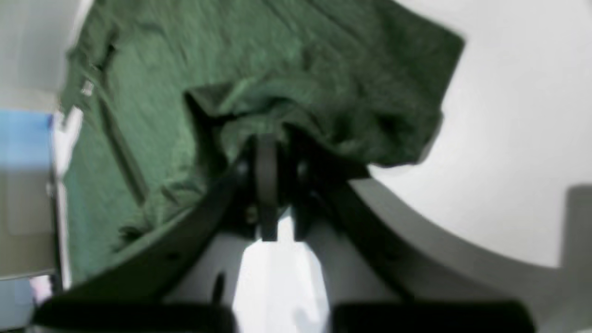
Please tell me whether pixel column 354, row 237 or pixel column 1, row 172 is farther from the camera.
Pixel column 1, row 172.
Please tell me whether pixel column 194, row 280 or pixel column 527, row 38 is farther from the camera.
Pixel column 527, row 38.
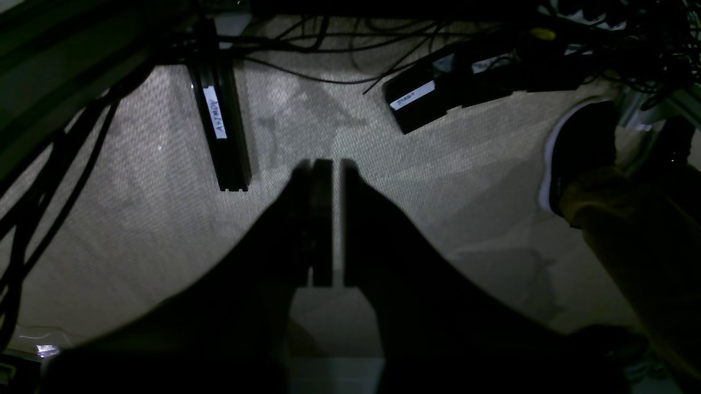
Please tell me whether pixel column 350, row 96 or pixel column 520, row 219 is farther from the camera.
Pixel column 520, row 219.
